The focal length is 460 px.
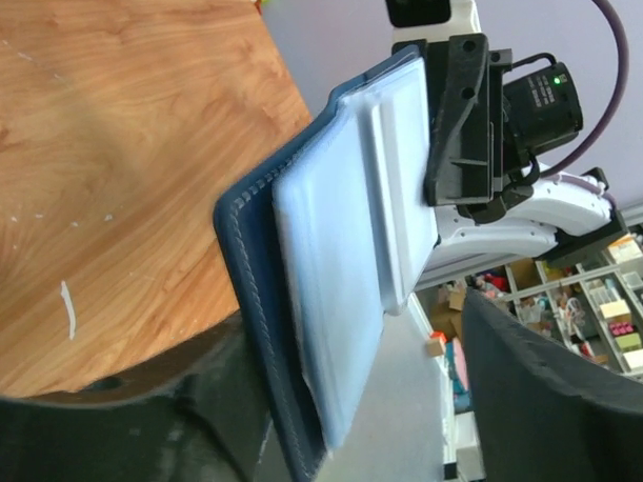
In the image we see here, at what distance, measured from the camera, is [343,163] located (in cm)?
13.3

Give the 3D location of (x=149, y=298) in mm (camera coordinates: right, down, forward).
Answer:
(-117, 40, 331)

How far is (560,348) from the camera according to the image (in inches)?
3.51

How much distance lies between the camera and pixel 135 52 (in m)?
0.403

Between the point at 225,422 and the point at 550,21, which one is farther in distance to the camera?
the point at 550,21

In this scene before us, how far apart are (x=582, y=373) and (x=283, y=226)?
0.218ft

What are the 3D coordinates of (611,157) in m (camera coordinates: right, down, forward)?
(0.489, -0.142, 0.711)

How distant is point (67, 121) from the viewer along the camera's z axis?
1.043 ft

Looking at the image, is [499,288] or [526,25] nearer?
[526,25]

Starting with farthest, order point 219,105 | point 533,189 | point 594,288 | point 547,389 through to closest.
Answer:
1. point 594,288
2. point 219,105
3. point 533,189
4. point 547,389

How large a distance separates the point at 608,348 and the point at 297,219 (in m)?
4.725

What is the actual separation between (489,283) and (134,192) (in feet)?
17.109

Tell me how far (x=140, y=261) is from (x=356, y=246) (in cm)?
23.0

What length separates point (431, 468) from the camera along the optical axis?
2.352 feet

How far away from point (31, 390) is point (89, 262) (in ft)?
0.268

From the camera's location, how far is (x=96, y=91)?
0.350 m

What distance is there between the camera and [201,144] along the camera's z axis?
0.445 m

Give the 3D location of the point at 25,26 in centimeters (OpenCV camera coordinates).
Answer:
(-18.8, -13.7, 31.4)

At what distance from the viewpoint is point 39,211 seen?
0.280 m

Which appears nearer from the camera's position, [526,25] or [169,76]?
[169,76]

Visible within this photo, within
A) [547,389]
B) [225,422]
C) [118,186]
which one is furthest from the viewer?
[118,186]

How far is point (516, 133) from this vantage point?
332 mm

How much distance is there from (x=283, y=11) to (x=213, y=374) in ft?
2.472
